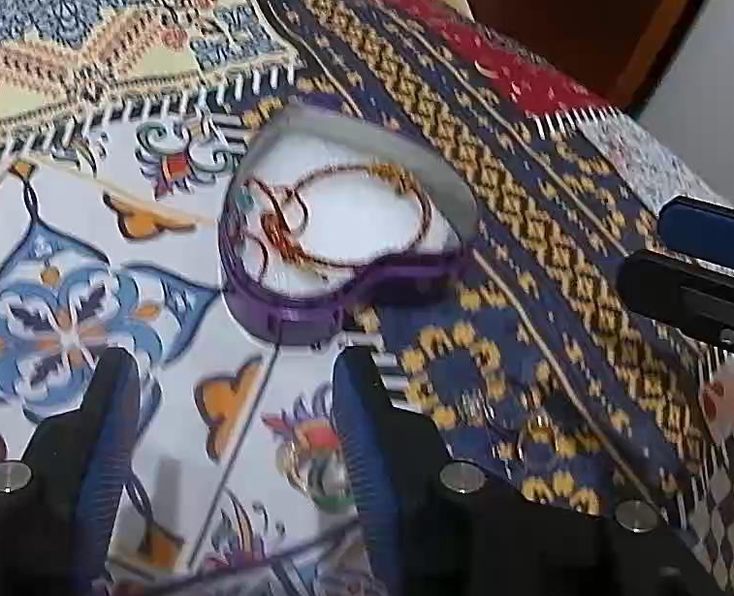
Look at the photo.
As the crow flies, the surface at (194, 423) to the surface at (23, 14) is 9.8 in.
Between the surface at (700, 42) and the box at (314, 308), the lens is nearest to the box at (314, 308).
The distance separating the surface at (339, 276) and the box at (314, 308) is roughly 0.6 in.
